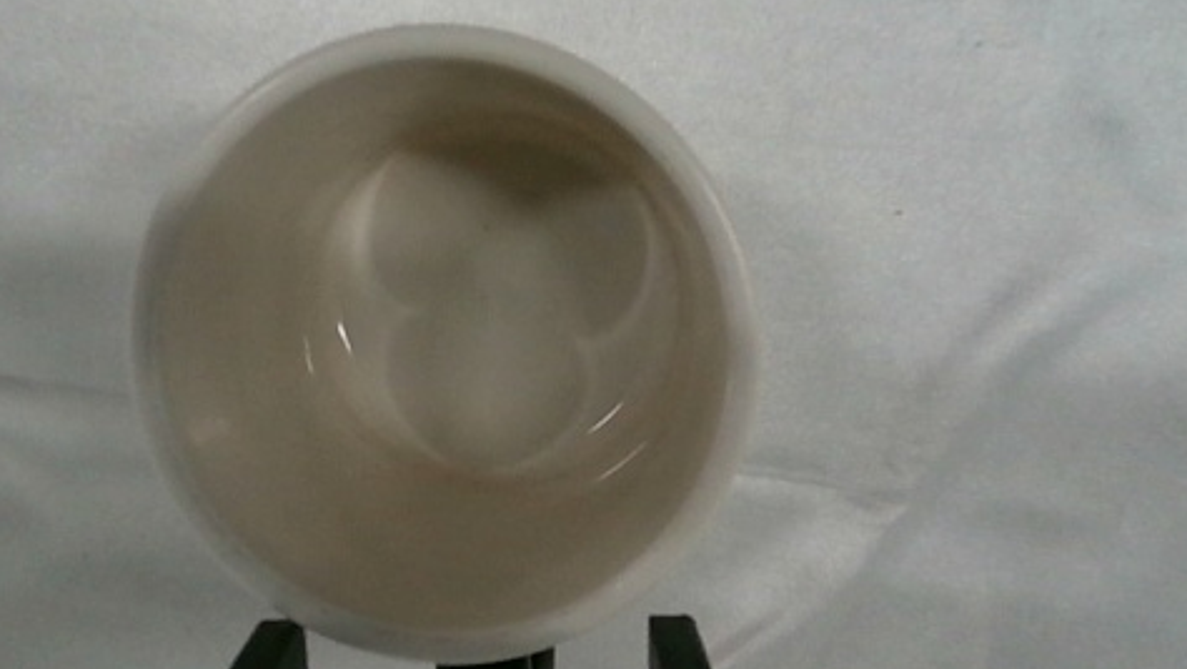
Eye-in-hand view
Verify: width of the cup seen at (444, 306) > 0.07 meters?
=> yes
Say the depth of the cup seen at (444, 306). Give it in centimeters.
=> 21.2 centimeters
